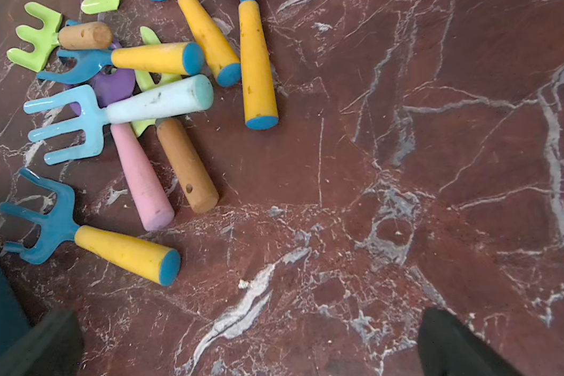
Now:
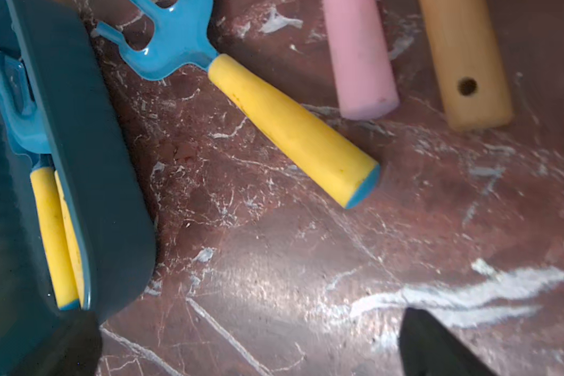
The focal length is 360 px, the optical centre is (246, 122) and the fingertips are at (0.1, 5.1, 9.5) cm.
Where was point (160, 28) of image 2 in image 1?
[45, 227]
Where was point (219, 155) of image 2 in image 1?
[96, 297]
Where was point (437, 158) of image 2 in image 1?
[205, 234]
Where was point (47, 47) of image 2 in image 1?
out of view
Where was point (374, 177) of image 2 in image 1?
[174, 258]
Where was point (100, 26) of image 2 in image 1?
[6, 245]
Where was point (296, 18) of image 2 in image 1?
[123, 189]
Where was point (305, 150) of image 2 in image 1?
[132, 259]
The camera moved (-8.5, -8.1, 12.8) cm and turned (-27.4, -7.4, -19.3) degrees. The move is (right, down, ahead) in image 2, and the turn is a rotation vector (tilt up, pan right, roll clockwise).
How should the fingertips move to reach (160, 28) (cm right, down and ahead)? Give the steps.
In image 1: (45, 227)
Lens distortion: small
Corrected for the turn = (45, 227) rotated by (27.4, 7.4, 19.3) degrees = (105, -9)
Parallax in x = 105 − 160 = -55 px
Pixels from centre = 105 − 246 = -141 px
Depth = (focal length × move right − pixels from centre × move ahead) / parallax = (360 × (-8.5) − (-141) × 12.8) / (-55) = (-3060 − (-1804.8)) / (-55) = -1255.2 / (-55) = 22.8 cm
Right of the camera ≈ -5.4 cm
Down from the camera ≈ -5.6 cm
From the fingertips = (right, down, depth) − fingertips = (-5.4, -5.6, 22.8) − (0.1, 5.1, 9.5) = (-5.5, -10.7, 13.3) cm
Is that point where the fingertips would close? no
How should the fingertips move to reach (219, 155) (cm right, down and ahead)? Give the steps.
In image 1: (96, 297)
Lens distortion: small, but non-square pixels can throw off triangulation
Depth ≈ 22.6 cm
Right of the camera ≈ -1.7 cm
Down from the camera ≈ 1.9 cm
From the fingertips = (right, down, depth) − fingertips = (-1.7, 1.9, 22.6) − (0.1, 5.1, 9.5) = (-1.8, -3.2, 13.1) cm
Is that point where the fingertips would close? no
